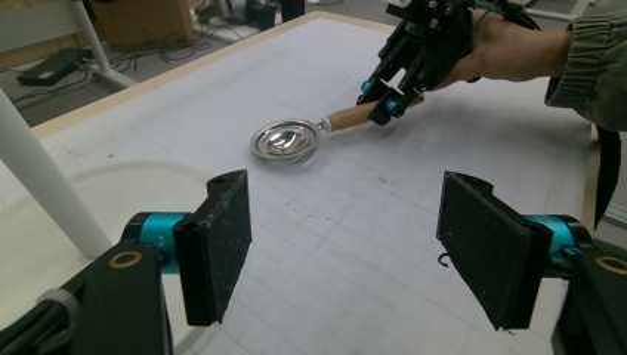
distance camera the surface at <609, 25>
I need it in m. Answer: About 0.299 metres from the camera.
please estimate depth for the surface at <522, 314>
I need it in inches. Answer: Depth: 2.8 inches.
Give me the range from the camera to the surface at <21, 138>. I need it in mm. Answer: It's 165 millimetres away.
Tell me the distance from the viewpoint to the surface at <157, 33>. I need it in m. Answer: Estimated at 2.083 metres.
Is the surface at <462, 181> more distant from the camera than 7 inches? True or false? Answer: False.
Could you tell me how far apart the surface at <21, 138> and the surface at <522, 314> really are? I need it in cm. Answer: My estimate is 22.5 centimetres.
